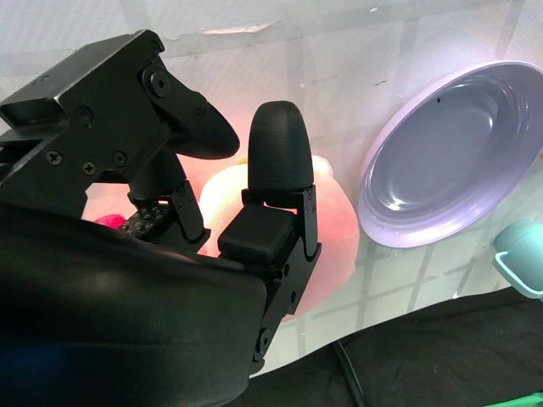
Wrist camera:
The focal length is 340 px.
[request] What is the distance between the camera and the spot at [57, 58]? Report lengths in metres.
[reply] ~0.183 m
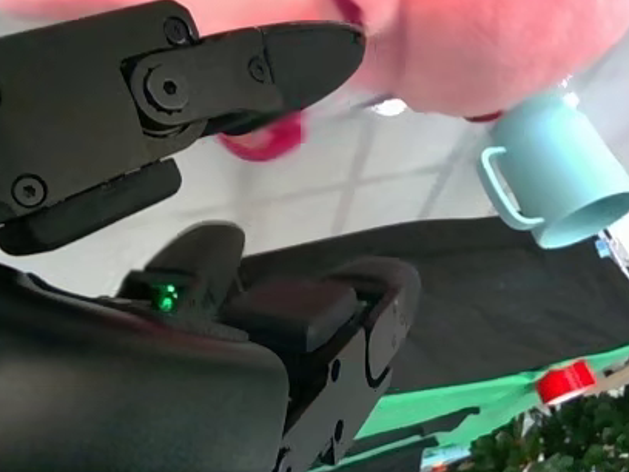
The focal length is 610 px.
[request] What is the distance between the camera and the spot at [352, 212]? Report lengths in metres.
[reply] ~0.522 m
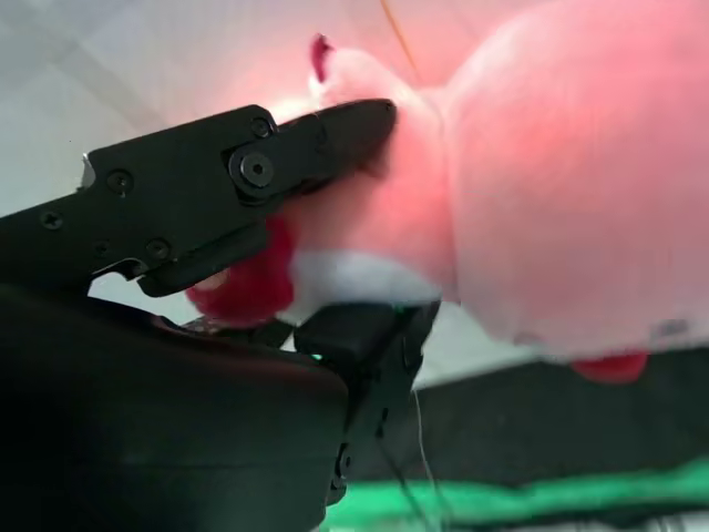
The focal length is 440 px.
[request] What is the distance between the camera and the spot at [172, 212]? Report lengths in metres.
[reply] ~0.073 m
